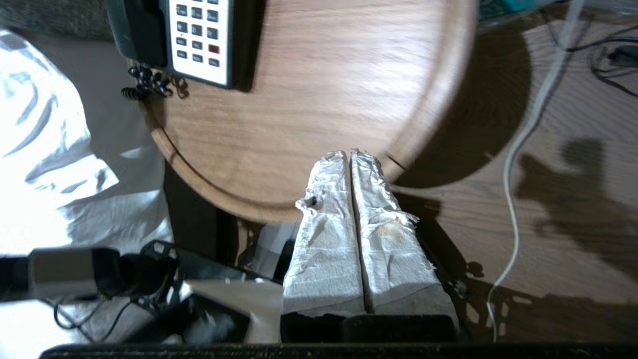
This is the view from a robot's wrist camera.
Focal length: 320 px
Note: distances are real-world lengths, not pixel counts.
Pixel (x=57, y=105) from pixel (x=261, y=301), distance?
About 51.2 cm
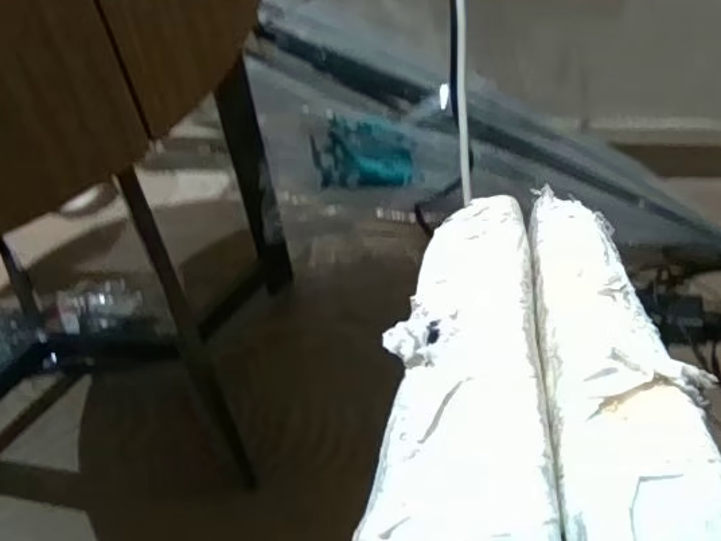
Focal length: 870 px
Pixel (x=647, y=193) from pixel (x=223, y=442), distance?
About 49.1 cm
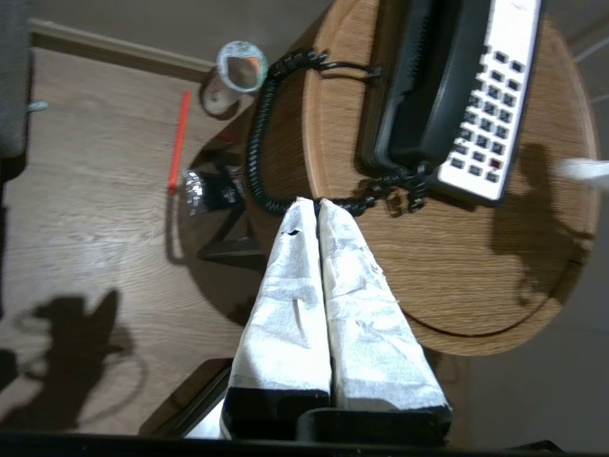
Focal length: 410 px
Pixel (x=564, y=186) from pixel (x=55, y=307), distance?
About 83.6 cm
